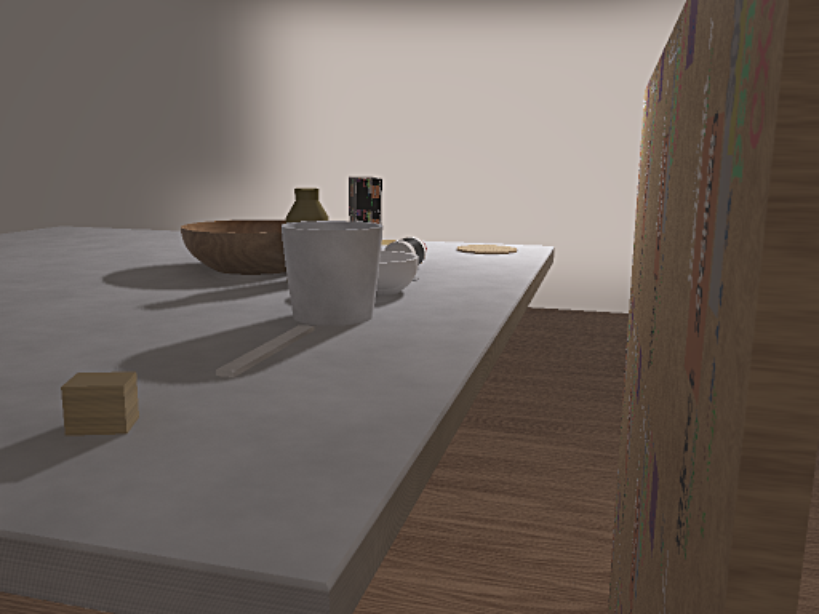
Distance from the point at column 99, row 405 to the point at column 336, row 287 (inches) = 12
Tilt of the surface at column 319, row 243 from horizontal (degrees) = 85
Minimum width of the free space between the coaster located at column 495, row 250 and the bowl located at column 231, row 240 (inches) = 10
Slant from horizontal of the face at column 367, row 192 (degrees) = 90
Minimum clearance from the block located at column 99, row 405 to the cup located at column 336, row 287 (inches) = 10
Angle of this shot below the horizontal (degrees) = 12
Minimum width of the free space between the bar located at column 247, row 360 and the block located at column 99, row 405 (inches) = 4
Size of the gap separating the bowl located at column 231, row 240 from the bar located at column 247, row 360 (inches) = 11
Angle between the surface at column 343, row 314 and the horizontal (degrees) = 83
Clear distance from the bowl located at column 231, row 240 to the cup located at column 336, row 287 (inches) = 8
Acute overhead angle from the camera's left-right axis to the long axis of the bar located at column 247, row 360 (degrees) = 75
